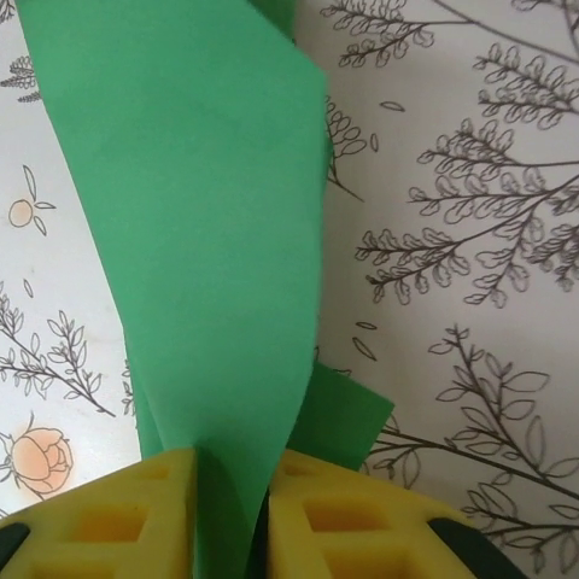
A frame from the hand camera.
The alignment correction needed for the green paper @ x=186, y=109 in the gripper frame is 0.7 cm to the left and 6.5 cm up.
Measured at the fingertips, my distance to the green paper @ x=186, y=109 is 6.9 cm.
